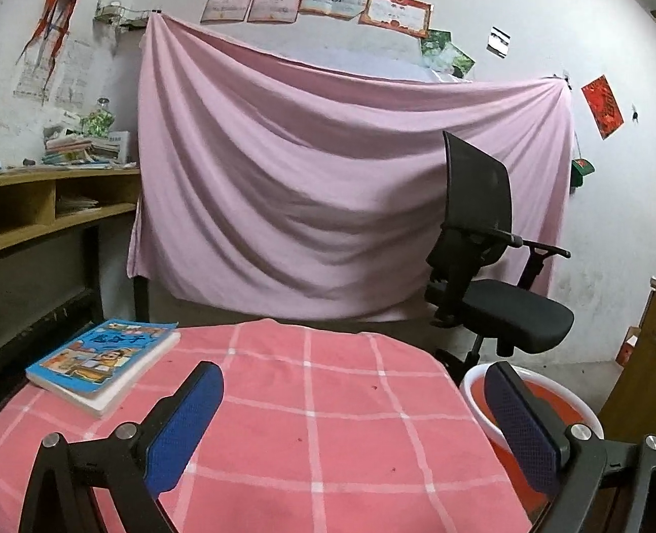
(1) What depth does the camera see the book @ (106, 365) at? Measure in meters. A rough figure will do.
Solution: 0.28 meters.
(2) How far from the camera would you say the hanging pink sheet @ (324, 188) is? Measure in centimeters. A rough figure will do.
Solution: 106 centimeters.
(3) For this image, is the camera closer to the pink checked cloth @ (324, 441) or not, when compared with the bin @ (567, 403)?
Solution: Yes.
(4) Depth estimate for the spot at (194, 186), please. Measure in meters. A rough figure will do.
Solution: 1.01 meters.
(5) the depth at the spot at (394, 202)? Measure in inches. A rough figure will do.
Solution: 43 inches.
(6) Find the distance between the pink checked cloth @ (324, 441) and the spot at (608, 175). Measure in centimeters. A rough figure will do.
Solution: 193 centimeters.
